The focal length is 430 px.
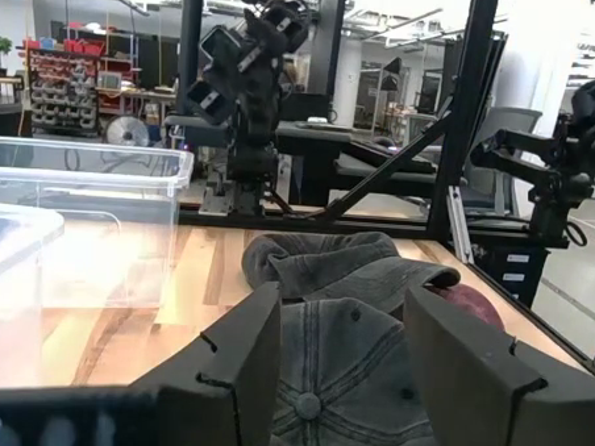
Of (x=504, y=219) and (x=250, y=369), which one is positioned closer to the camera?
(x=250, y=369)

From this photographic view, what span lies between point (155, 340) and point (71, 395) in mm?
413

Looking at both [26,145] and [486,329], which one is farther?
[26,145]

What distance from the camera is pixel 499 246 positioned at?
88.2 centimetres

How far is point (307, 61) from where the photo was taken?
123.2 cm

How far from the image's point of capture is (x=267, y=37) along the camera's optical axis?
547mm

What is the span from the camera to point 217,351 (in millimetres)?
70

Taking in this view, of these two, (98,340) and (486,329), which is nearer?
(486,329)

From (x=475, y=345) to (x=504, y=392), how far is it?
11 mm

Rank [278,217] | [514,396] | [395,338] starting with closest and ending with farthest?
[514,396] → [395,338] → [278,217]

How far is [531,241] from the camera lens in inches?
34.89

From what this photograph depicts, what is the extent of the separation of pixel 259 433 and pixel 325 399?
26.3 cm

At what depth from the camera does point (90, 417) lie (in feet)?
0.118

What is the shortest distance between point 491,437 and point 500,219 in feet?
3.178

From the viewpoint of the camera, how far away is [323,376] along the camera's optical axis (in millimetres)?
327

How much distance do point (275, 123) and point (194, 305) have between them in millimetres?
337

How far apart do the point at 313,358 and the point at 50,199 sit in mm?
314

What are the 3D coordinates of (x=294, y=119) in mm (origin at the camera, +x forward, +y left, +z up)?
(1195, 8, 290)

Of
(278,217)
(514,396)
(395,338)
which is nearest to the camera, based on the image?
(514,396)

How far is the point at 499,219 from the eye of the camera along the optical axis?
3.071ft

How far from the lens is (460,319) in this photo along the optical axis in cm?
8.5

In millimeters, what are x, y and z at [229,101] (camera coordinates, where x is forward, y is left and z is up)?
(577, 90, 162)

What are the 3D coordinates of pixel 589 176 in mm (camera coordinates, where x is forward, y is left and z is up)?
(776, -546, 86)
